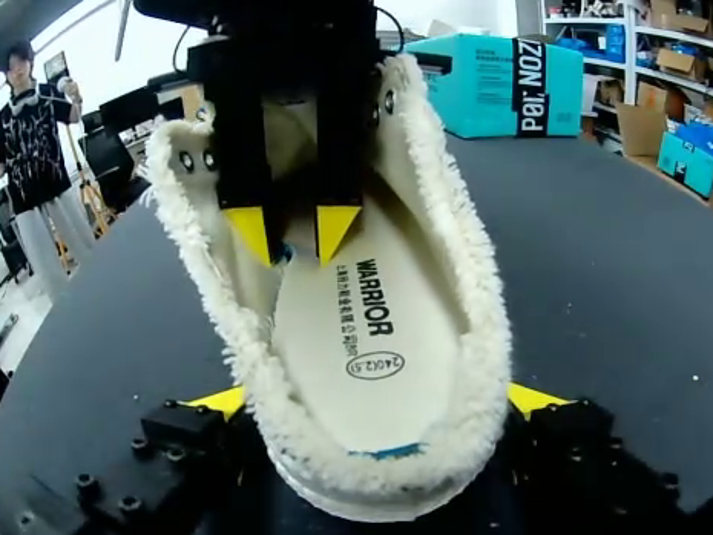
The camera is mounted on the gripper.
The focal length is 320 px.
- What's the z-distance of the spot at column 305, row 207 from the camera? Tell me briefly.
- About 17.0 centimetres.
- Work out which of the spot at column 523, row 28 and the spot at column 437, row 425 is closer to the camera. Tell me briefly.
- The spot at column 437, row 425 is closer.
- Along the viewing direction, how far away is the spot at column 362, row 388? Tell me briefly.
- Looks like 8.1 centimetres.
- Distance, the spot at column 166, row 36 to the spot at column 305, row 207? Tell me briefly.
- roughly 354.8 centimetres
